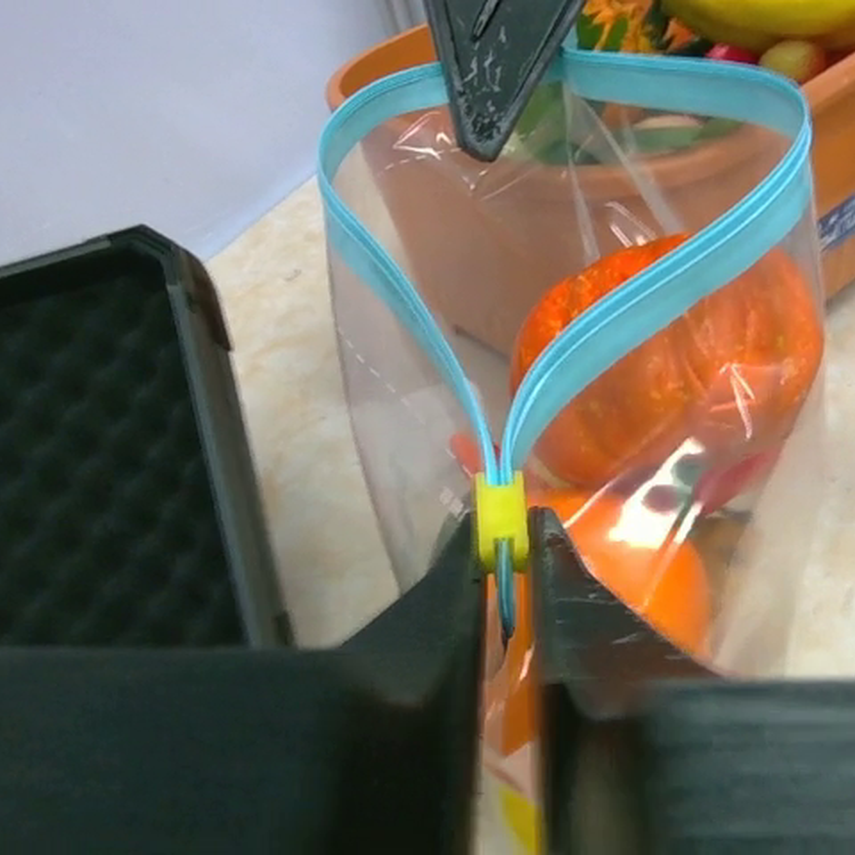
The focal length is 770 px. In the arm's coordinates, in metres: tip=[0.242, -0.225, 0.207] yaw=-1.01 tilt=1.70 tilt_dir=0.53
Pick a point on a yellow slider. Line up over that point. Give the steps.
Yellow slider: pixel (499, 517)
Where the gripper would land: (511, 527)
Offset right in the picture ~ 0.002 m
Offset up in the picture ~ -0.013 m
Picture right, in the arm's axes = (cos(yaw), sin(yaw)) = (cos(-1.01), sin(-1.01)) = (0.532, -0.847)
Picture up, in the arm's axes = (-sin(yaw), cos(yaw)) = (0.847, 0.532)
Move = offset right * picture right + offset up * picture up = 0.002 * (0.532, -0.847) + (-0.013) * (0.847, 0.532) = (-0.010, -0.009) m
Goal = tip + move = (0.242, -0.225) + (-0.010, -0.009) = (0.232, -0.234) m
Distance to move = sqrt((-0.010)**2 + (-0.009)**2) = 0.013 m
Lined up already (within 0.02 m)? 0.013 < 0.02, so yes
